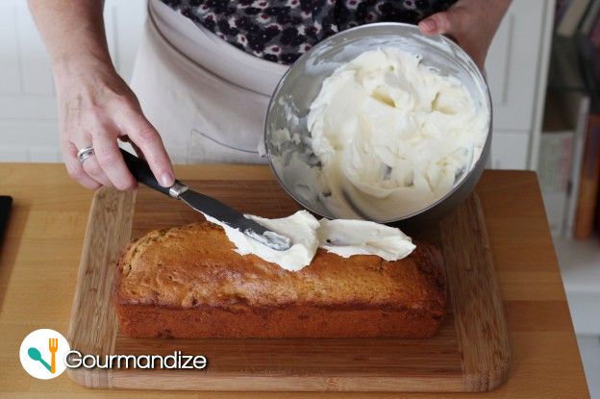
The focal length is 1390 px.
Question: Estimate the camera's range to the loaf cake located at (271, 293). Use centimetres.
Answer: 118.8

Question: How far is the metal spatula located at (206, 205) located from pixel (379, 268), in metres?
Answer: 0.162

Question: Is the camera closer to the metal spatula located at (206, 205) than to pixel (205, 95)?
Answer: yes

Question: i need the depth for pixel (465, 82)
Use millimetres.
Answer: 1297

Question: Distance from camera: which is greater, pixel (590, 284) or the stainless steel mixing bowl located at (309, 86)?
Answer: pixel (590, 284)

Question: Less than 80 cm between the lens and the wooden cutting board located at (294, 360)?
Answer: no

